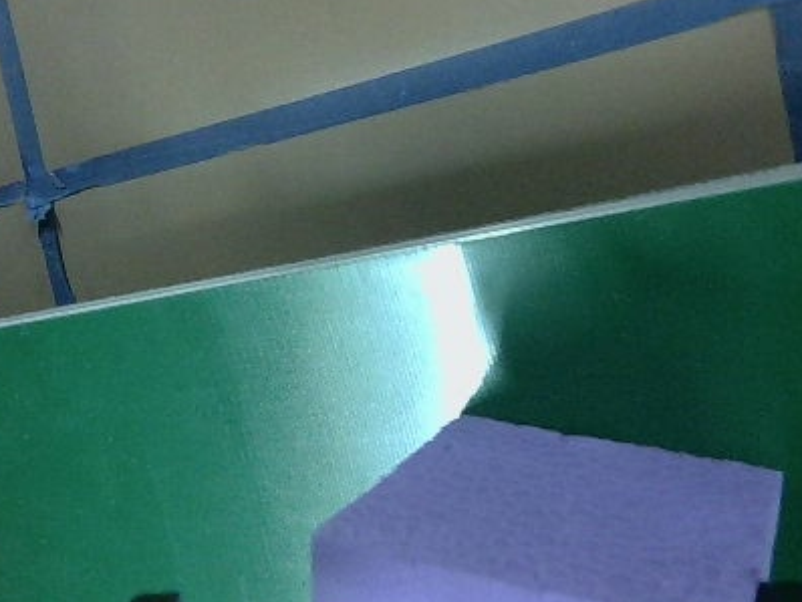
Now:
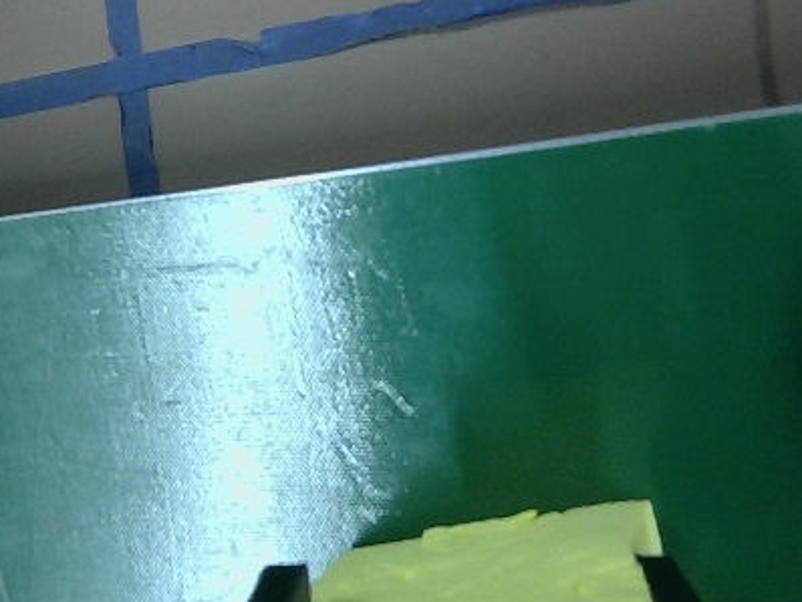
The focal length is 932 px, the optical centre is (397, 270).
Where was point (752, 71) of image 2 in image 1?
out of view
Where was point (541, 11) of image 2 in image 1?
out of view
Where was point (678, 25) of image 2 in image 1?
out of view
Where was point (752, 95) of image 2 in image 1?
out of view
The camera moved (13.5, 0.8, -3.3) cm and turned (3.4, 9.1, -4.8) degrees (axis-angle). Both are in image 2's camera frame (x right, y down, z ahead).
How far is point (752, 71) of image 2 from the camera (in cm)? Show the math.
Same point in image 1: out of view, so can't triangulate
Estimated depth ≈ 21.6 cm
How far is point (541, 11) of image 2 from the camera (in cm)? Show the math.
Same point in image 1: out of view, so can't triangulate
Estimated depth ≈ 22.8 cm
